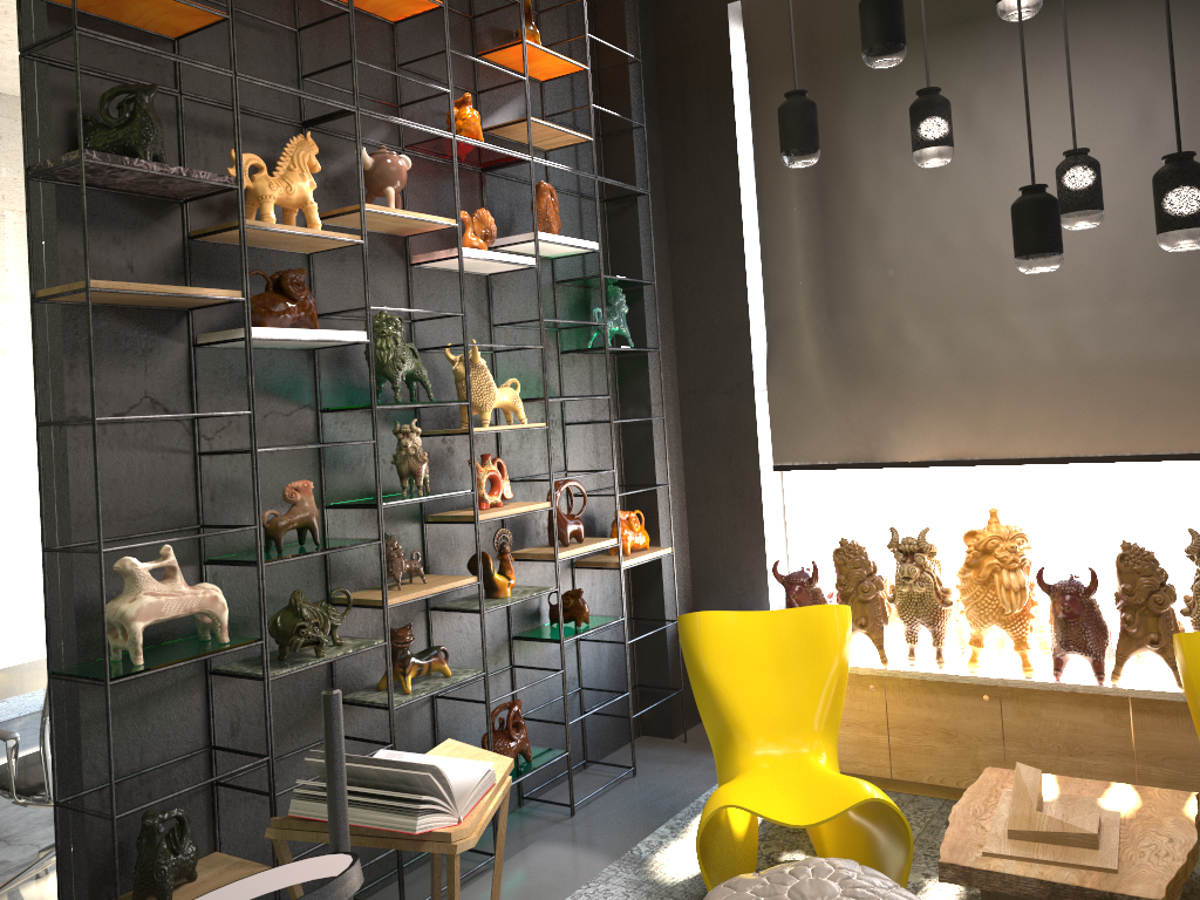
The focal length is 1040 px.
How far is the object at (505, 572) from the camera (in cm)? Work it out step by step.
Opposite edges: (500, 528), (505, 597)
Real size ≈ 27.7 cm
Size in the image = √((505 - 500)² + (597 - 528)²) = 69 px
Distance = focal length · real size / size in the image = 1040 · 27.7 / 69 = 417.5 cm
